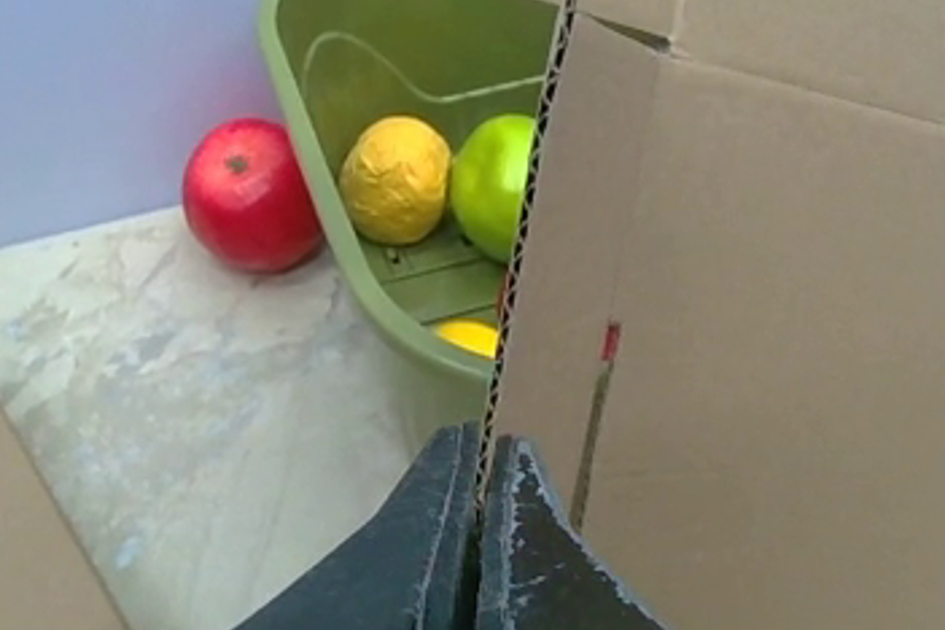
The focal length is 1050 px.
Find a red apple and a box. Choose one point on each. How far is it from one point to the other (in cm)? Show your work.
Red apple: pixel (243, 187), depth ≈ 51.6 cm
Box: pixel (908, 362), depth ≈ 30.0 cm
Offset in the image plane ≈ 26.2 cm
Depth offset = 51.6 − 30.0 = 21.6 cm
Straight-line distance = √(offset in the image plane² + depth offset²) = √(26.2² + 21.6²) = 34.0 cm
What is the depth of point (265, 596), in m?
0.45
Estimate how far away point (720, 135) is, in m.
0.25
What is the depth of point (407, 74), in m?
0.55
